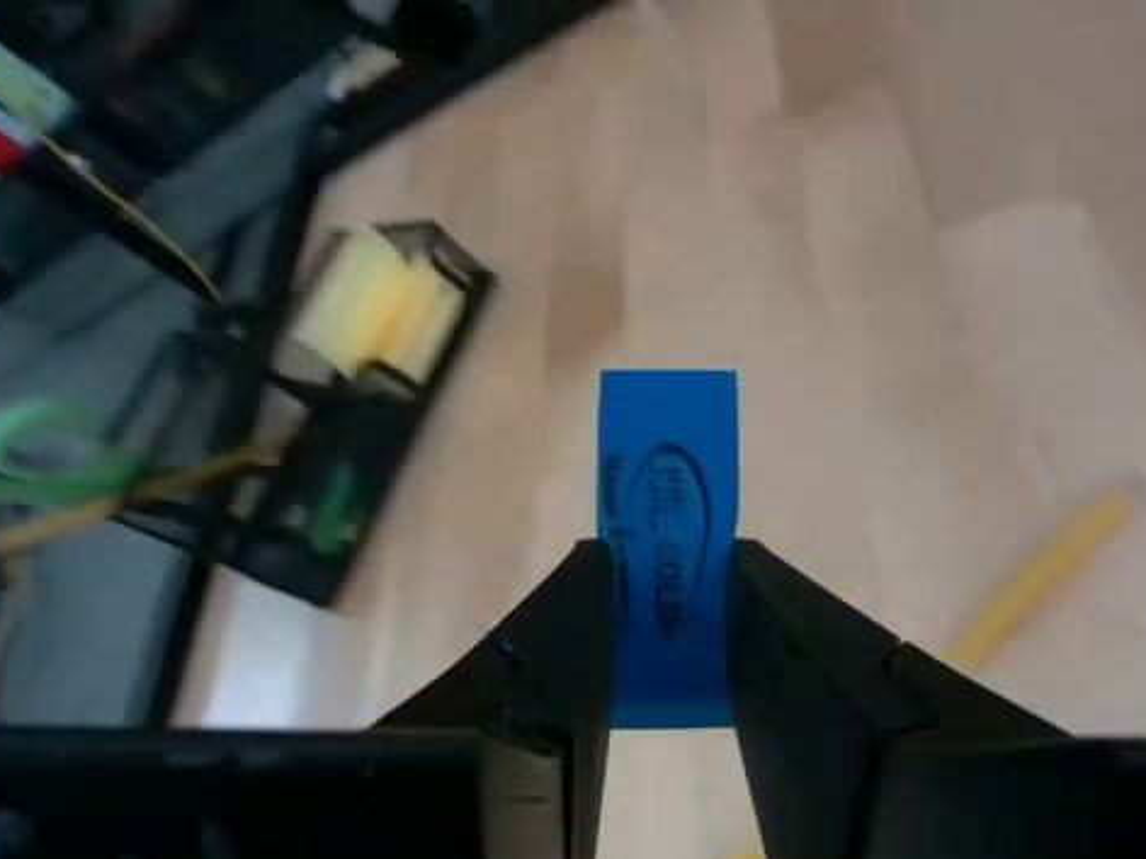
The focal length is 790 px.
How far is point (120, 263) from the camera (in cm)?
359.7
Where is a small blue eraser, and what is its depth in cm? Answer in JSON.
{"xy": [664, 520], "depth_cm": 11.3}
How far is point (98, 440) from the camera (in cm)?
33.4
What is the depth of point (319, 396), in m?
0.42
